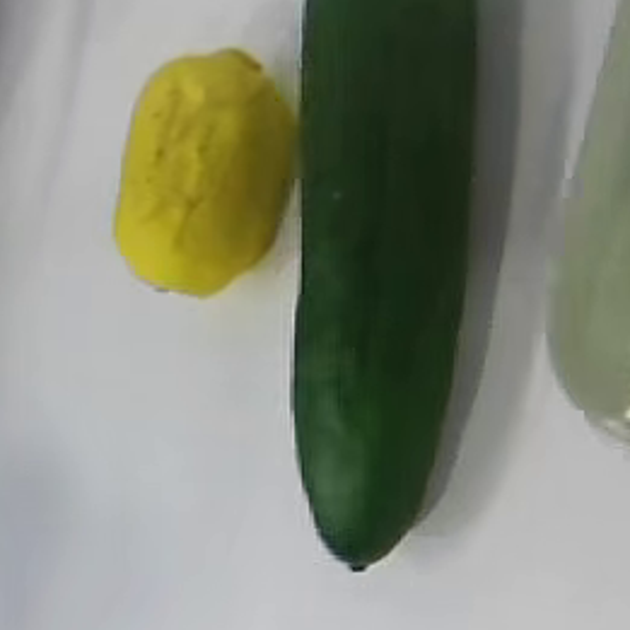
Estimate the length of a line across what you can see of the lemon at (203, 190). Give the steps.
Physical span ≈ 6.9 cm
Edge pixels: (182, 290), (233, 49)
Span in pixels = √((233 - 182)² + (290 - 49)²) = 246 px
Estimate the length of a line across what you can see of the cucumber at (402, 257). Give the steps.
Physical span ≈ 3.9 cm
Edge pixels: (303, 255), (465, 259)
Span in pixels = √((465 - 303)² + (259 - 255)²) = 162 px
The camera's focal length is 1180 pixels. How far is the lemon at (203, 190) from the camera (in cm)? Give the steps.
Distance from the camera = focal length × physical span / span in pixels = 1180 × 6.9 / 246 = 33.1 cm
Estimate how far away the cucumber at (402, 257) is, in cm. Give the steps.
Distance from the camera = focal length × physical span / span in pixels = 1180 × 3.9 / 162 = 28.4 cm
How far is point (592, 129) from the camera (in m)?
0.21
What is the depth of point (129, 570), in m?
0.39
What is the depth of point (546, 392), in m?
0.28
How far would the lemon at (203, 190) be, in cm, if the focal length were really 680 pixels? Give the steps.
Distance from the camera = focal length × physical span / span in pixels = 680 × 6.9 / 246 = 19.1 cm
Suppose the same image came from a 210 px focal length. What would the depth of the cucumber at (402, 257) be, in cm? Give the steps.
Distance from the camera = focal length × physical span / span in pixels = 210 × 3.9 / 162 = 5.1 cm
